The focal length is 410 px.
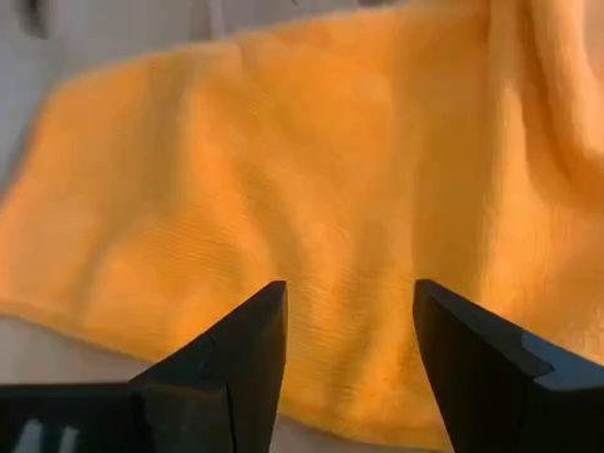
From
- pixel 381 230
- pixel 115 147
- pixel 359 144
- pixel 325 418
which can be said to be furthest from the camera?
pixel 115 147

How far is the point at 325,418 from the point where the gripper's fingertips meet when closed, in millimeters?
48

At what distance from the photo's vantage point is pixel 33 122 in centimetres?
24.4

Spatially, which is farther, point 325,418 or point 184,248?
point 184,248

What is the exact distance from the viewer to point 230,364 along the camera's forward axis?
6.3 cm

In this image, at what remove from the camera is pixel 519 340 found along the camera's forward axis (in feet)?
0.228

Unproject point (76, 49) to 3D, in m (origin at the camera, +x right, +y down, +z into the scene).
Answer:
(-0.151, -0.118, 0.276)

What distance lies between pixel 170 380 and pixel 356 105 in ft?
0.499

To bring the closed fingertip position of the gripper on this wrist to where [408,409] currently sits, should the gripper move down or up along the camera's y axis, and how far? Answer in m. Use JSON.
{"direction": "down", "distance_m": 0.038}

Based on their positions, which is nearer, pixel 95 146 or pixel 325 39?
pixel 325 39

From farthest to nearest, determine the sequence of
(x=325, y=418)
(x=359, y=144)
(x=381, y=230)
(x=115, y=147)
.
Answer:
(x=115, y=147), (x=359, y=144), (x=381, y=230), (x=325, y=418)

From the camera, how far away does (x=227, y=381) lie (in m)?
0.058

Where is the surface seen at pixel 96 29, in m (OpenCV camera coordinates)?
(-0.142, -0.136, 0.284)

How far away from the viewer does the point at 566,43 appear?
15.1cm

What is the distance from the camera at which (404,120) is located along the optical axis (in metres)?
0.176

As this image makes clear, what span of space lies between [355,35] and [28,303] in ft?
0.611

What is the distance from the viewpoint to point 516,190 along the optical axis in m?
0.143

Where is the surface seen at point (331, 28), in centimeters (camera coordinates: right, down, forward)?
(1.4, -9.0, 18.5)

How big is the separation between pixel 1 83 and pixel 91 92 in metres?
0.086

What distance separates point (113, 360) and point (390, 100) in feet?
0.518

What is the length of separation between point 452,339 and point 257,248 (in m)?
0.094

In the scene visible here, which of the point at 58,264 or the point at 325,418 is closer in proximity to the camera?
the point at 325,418

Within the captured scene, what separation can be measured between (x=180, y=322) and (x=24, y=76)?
224mm

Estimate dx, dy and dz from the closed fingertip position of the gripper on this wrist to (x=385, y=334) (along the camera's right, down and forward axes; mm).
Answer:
(14, 17, 27)

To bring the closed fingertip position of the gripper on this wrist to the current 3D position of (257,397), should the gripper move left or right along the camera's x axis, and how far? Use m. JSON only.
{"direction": "left", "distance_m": 0.022}

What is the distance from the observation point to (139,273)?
16.8 centimetres

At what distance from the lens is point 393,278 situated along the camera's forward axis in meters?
0.145
